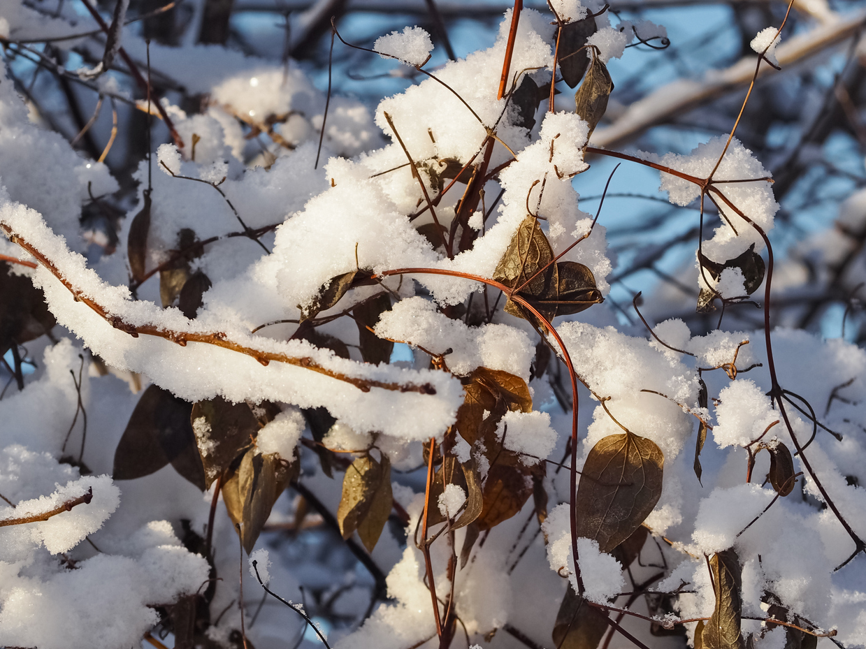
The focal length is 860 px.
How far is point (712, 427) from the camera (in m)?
0.437
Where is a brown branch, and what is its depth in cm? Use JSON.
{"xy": [4, 521], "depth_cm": 46.1}
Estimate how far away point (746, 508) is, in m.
0.453
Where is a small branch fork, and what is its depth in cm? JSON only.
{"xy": [120, 321], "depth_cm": 43.6}
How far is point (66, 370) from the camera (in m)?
0.618
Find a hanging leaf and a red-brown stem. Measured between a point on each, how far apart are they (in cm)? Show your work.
Hanging leaf: pixel (618, 487), depth: about 44.0 cm
Red-brown stem: pixel (572, 383), depth: about 42.5 cm
Gap in the image plane: about 6.0 cm
Depth gap = 44.0 - 42.5 = 1.5 cm
Distance = sqrt(gap in the image plane^2 + depth gap^2) = sqrt(6.0^2 + 1.5^2) = 6.2 cm
